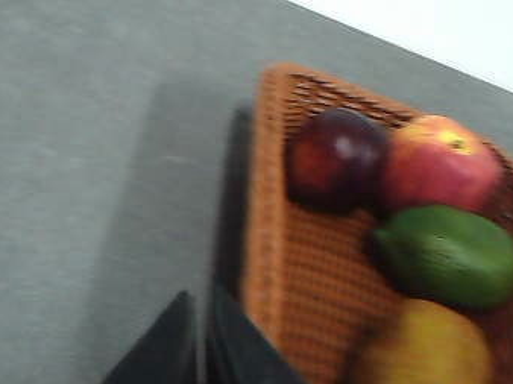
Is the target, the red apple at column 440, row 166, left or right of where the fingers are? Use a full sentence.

Relative to the gripper, the red apple at column 440, row 166 is on the right.

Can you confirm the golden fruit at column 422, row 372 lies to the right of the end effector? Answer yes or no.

Yes

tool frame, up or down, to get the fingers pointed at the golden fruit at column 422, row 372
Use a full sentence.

In the end effector's frame, the vertical direction toward the golden fruit at column 422, row 372 is down.

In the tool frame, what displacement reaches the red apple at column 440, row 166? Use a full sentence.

The hand-frame displacement from the fingertips to the red apple at column 440, row 166 is 14 cm to the right, 8 cm down and 27 cm forward.

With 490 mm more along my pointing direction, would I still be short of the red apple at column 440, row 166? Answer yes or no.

No

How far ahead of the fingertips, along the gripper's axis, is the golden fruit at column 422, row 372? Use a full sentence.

The remaining forward travel before the fingers are even with the golden fruit at column 422, row 372 is 14 cm.

